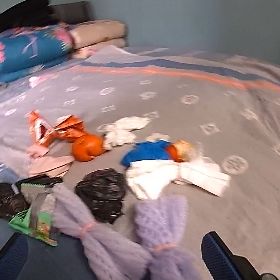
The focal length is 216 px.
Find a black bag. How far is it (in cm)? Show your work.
Location: (102, 193)
Endpoints: (88, 208), (125, 178)
Apparent size = sqrt((125 - 88)^2 + (208 - 178)^2) = 48 px
Real size: about 5.8 cm
Distance from the camera = focal length * real size / apparent size = 216 * 5.8 / 48 = 26.1 cm
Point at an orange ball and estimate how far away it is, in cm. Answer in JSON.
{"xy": [87, 147], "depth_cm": 37.8}
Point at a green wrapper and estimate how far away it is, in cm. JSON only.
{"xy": [35, 221], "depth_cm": 24.3}
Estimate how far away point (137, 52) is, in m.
1.520
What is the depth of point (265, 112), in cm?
40.9
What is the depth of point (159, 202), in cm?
24.5
